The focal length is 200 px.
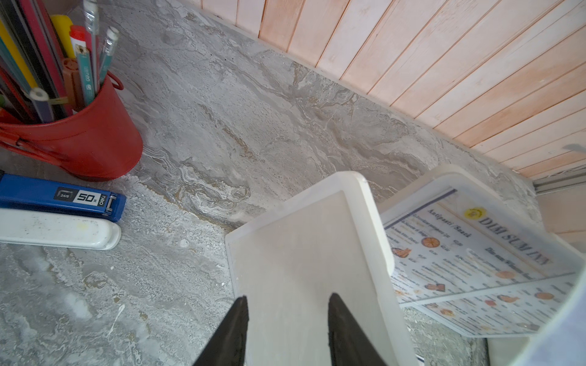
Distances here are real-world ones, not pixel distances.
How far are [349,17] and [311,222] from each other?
0.388 meters

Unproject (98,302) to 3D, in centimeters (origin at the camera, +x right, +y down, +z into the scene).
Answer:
(-20.6, 11.7, 22.3)

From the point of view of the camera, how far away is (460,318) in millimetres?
320

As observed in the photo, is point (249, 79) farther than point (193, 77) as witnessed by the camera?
Yes

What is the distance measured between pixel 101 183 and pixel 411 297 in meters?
0.433

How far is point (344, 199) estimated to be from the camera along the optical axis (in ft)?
0.402

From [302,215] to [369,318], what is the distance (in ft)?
0.237

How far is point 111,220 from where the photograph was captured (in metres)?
0.241

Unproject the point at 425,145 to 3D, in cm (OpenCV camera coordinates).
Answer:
(31.8, -9.1, 47.6)

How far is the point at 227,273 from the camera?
0.270 m

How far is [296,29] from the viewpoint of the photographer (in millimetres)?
395

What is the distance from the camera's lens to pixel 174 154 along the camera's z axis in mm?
292

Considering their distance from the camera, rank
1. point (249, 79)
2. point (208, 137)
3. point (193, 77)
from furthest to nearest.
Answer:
point (249, 79) → point (193, 77) → point (208, 137)

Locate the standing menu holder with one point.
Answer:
(301, 241)

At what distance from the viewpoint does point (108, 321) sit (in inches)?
8.69

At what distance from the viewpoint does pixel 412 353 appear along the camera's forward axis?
0.314ft

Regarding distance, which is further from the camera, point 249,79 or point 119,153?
point 249,79

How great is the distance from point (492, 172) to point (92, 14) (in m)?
0.776
